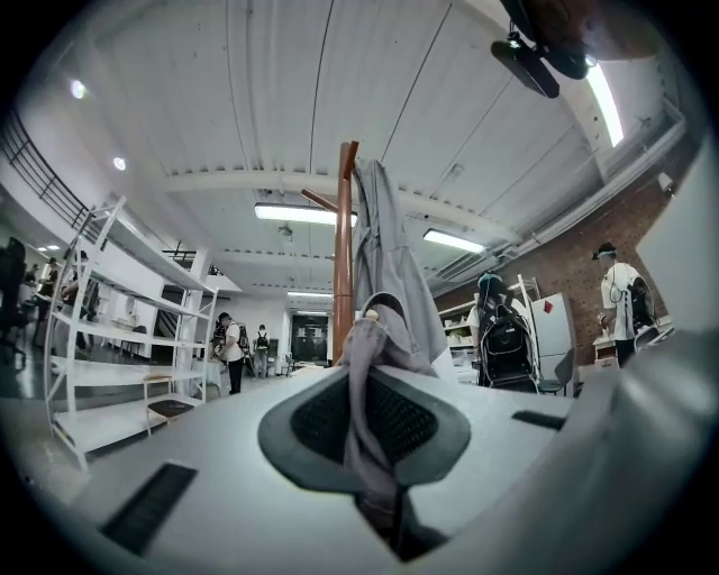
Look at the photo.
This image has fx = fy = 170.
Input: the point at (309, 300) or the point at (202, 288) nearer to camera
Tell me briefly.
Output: It looks like the point at (202, 288) is nearer.
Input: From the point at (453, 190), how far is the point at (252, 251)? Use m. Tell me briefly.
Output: Roughly 3.53 m in a straight line.
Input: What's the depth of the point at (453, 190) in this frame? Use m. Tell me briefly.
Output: Approximately 1.85 m.
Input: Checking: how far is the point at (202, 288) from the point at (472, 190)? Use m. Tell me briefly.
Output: Estimated: 3.90 m.
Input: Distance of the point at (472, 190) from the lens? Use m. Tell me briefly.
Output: Estimated at 1.81 m.
